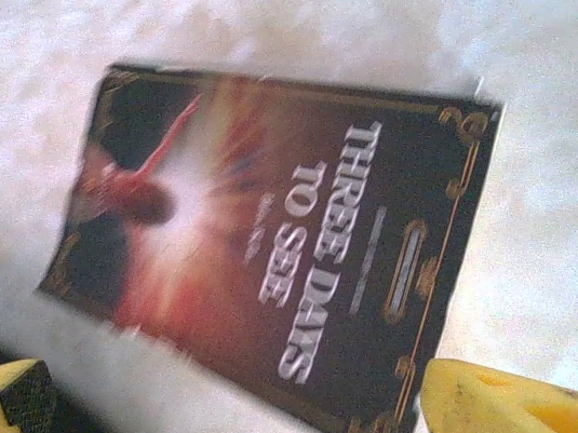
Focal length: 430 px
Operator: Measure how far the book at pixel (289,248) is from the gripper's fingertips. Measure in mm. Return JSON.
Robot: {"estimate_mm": 102}
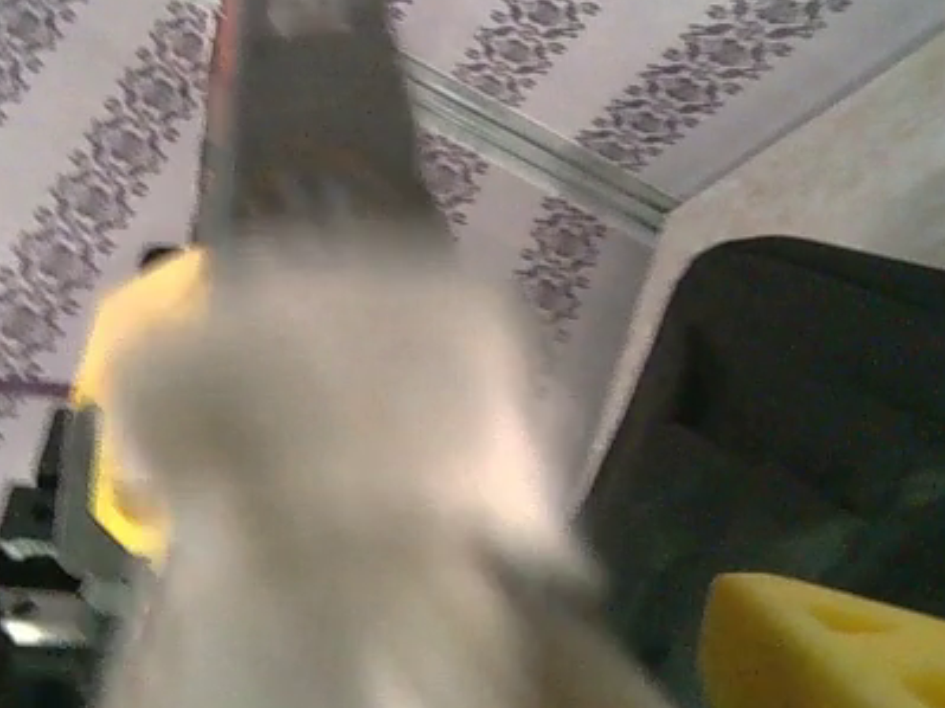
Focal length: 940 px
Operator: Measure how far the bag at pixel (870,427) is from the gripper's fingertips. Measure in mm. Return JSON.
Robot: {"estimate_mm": 285}
